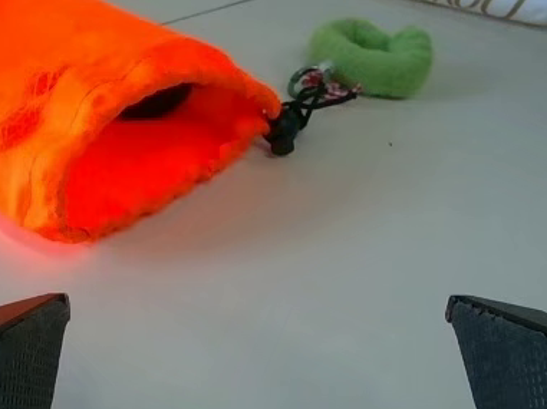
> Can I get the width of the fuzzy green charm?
~6 cm
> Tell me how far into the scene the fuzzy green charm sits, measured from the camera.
~28 cm
